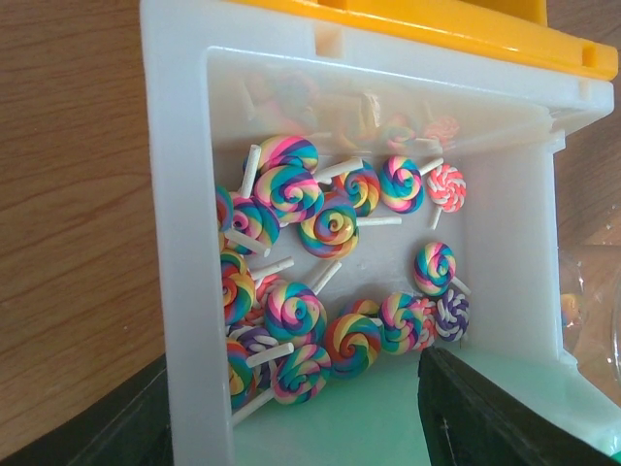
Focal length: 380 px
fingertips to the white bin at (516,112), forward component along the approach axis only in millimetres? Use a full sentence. Looking down the gripper's axis, the fingertips are behind the white bin by 53 mm.
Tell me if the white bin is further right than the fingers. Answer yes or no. Yes
